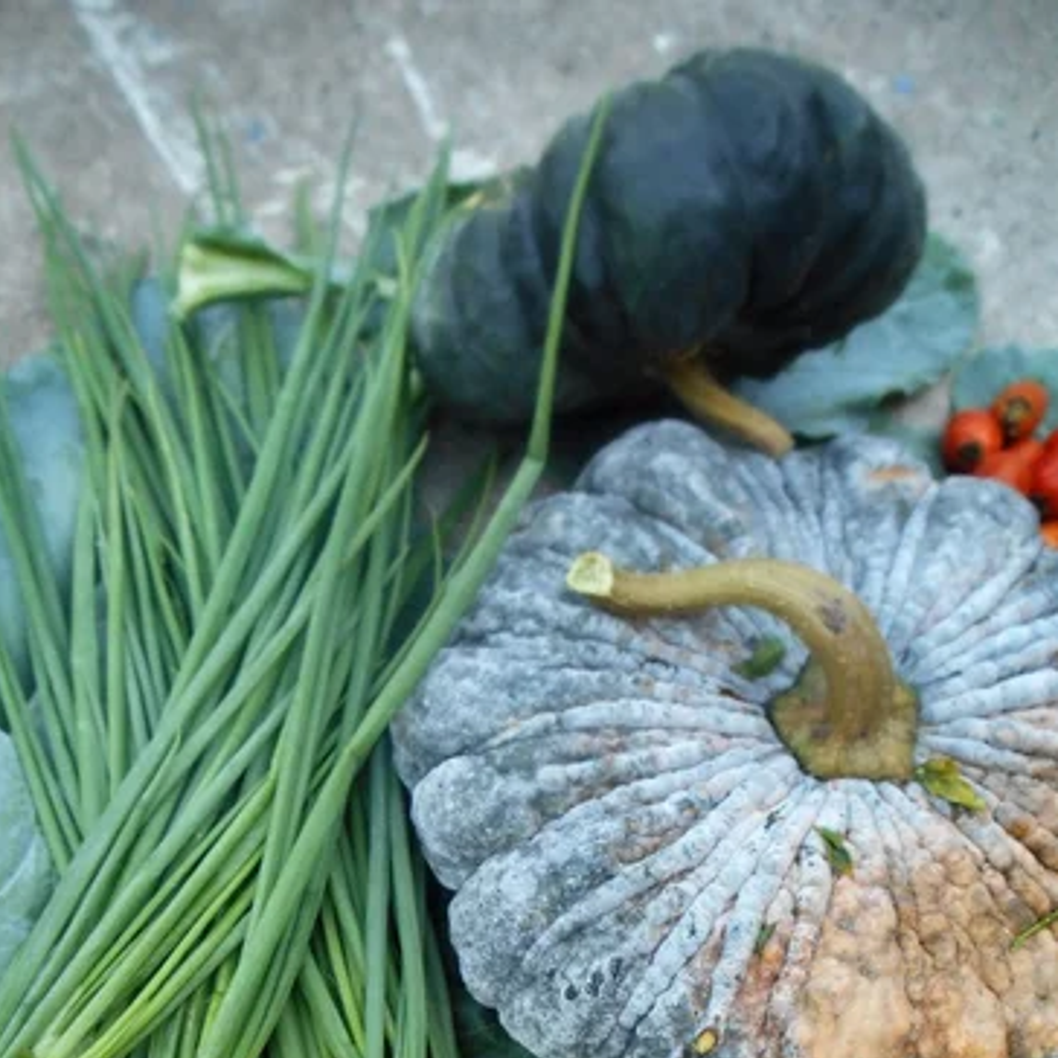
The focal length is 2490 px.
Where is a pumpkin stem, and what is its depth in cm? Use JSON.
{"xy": [832, 678], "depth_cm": 69.9}
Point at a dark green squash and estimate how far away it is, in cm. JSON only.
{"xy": [675, 242], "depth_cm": 73.1}
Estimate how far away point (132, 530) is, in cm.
75.7
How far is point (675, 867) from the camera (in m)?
0.700
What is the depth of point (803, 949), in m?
0.690
